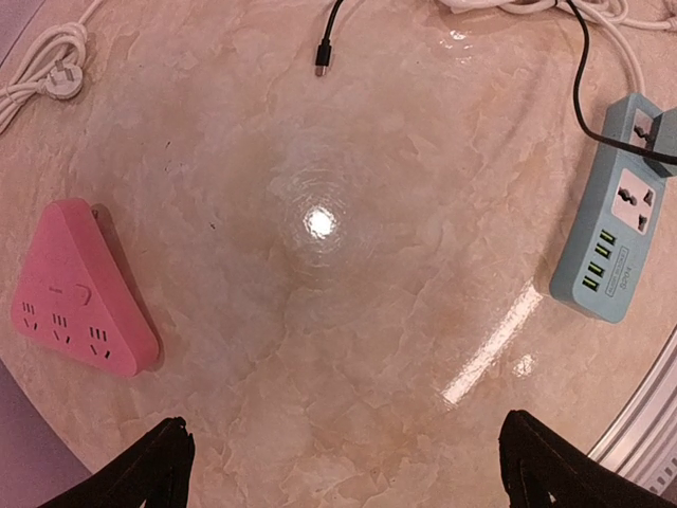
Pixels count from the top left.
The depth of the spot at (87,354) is 0.221 metres.
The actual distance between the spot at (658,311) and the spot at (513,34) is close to 0.238 metres.
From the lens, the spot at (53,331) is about 0.223 metres away.
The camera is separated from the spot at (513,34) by 0.223 metres.
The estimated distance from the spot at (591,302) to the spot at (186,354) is 0.271 metres.
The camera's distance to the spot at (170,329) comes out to 0.247 metres.
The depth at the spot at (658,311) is 0.212 metres.
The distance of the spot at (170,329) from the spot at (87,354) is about 0.068 metres.
